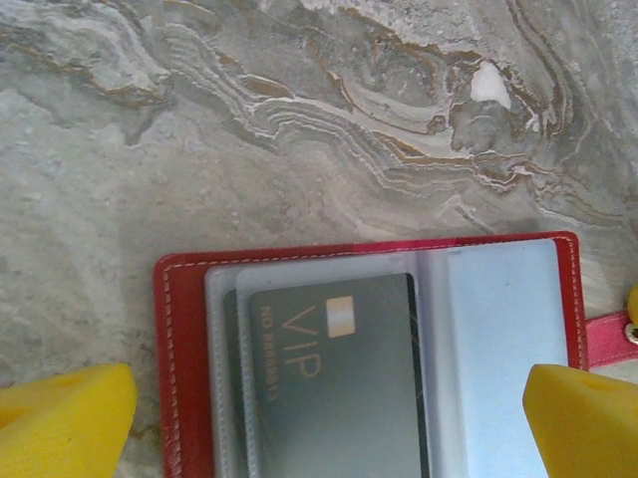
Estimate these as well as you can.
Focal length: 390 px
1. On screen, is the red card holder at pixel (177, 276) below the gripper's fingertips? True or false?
False.
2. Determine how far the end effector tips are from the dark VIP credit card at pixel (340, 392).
1.7cm.
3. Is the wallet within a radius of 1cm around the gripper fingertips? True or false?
False.
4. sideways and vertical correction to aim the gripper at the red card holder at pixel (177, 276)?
Left: 4.0cm, then up: 1.8cm.
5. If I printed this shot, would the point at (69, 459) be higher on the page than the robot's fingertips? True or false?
False.
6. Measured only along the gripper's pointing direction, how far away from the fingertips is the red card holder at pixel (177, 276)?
2.0cm.
